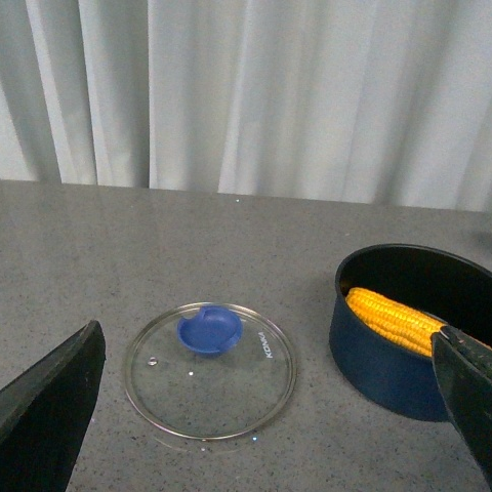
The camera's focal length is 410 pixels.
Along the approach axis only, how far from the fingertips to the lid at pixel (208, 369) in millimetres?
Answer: 213 millimeters
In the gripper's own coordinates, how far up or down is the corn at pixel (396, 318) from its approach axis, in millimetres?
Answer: down: 174 millimeters
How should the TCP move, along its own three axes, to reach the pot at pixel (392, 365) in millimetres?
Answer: right: 128 millimeters; down: 180 millimeters; forward: 167 millimeters
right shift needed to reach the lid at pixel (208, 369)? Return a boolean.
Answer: false
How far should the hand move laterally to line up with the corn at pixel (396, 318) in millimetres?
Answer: right: 149 millimeters
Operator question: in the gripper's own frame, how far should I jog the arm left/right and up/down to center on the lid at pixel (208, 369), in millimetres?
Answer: left: 26 millimeters; down: 232 millimeters
